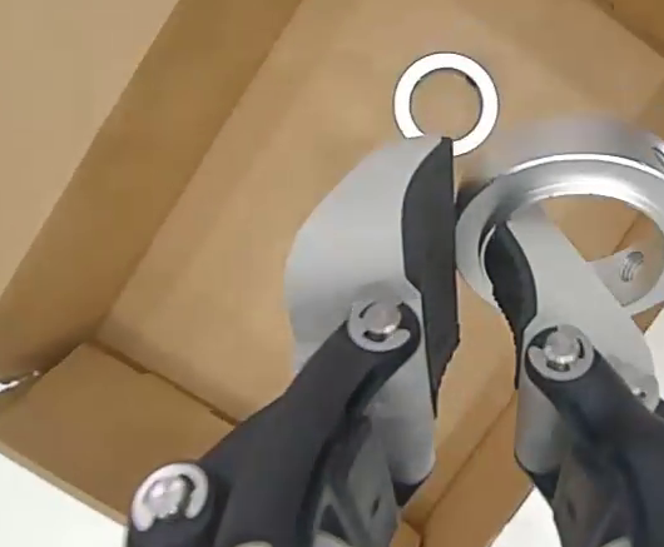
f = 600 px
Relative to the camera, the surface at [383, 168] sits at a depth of 10.6 centimetres.
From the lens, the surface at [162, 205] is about 31.8 centimetres away.
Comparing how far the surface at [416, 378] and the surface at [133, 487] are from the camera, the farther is the surface at [133, 487].
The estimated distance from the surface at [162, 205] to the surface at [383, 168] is 23.1 centimetres.
